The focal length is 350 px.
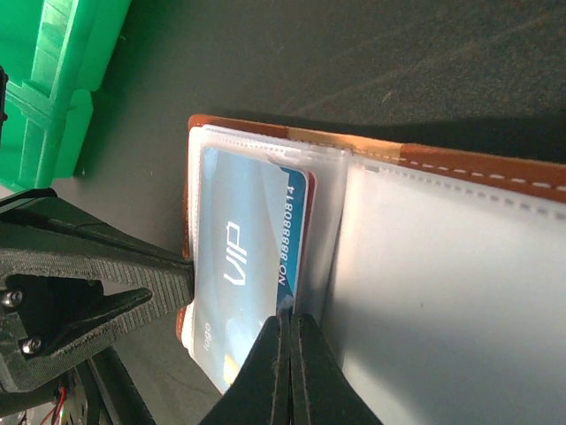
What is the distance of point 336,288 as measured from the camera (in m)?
0.087

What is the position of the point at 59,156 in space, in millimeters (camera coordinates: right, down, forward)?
(-190, -50, 296)

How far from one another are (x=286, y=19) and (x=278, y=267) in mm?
78

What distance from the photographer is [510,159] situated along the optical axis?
0.062 m

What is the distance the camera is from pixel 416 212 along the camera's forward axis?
0.235 ft

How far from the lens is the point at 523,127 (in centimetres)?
6.2

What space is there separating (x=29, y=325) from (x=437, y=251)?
0.477ft

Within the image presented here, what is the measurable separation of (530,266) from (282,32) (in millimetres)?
95

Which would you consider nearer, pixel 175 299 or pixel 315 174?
pixel 315 174

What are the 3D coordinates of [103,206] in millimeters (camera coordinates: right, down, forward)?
(-137, -5, 268)

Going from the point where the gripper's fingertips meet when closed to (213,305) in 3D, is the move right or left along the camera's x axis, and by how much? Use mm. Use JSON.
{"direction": "left", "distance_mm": 26}

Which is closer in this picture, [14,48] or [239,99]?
[239,99]

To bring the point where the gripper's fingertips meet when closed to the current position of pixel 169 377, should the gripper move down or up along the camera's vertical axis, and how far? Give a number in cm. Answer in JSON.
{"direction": "down", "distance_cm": 5.2}

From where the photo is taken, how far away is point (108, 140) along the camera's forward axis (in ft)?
0.837

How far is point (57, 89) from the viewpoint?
0.224m

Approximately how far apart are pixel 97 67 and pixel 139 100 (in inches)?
2.47

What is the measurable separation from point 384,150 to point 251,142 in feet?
0.129

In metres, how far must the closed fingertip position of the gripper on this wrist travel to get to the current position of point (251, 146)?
0.054

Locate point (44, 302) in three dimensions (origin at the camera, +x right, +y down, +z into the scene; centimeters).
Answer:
(-9.4, 3.5, 13.7)

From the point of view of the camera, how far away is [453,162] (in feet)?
0.223

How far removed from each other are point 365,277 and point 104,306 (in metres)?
0.122

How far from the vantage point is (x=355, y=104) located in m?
0.090

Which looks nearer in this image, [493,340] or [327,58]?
[493,340]

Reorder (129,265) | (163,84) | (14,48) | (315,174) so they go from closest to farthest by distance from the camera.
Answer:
(315,174) < (129,265) < (163,84) < (14,48)

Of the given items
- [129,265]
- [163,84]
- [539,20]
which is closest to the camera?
[539,20]

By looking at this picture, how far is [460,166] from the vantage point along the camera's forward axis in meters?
0.067

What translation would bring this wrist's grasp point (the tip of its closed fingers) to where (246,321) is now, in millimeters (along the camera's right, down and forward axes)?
(-13, 0, 10)
